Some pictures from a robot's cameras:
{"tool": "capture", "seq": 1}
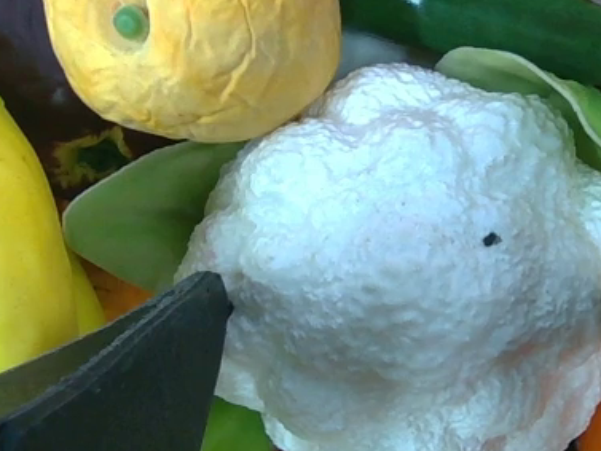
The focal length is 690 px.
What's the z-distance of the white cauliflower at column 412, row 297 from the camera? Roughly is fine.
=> 6 in
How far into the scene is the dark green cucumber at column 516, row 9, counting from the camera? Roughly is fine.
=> 6 in
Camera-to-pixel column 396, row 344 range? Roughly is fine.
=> 6 in
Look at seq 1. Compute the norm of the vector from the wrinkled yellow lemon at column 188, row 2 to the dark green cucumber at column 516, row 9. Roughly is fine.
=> 3 in
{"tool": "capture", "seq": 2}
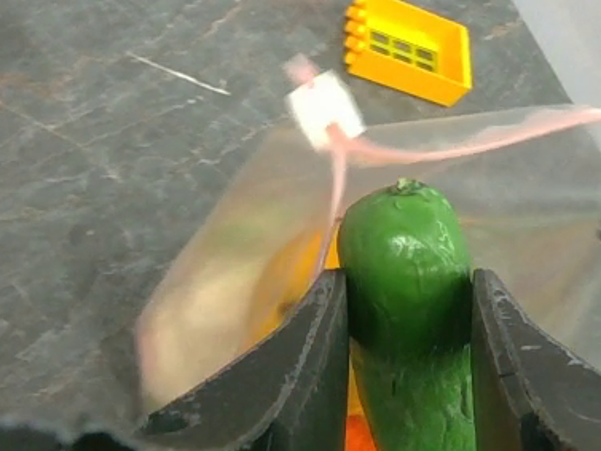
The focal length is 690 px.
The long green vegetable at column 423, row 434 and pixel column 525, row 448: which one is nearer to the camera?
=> Pixel column 525, row 448
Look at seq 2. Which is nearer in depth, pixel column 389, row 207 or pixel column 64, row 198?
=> Pixel column 389, row 207
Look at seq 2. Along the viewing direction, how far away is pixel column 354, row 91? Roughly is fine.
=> 21 in
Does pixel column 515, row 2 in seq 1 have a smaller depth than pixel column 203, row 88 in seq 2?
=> Yes
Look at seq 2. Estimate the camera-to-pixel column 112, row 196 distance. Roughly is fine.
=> 17 in
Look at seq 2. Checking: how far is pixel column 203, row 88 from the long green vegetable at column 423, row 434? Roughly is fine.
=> 14 in
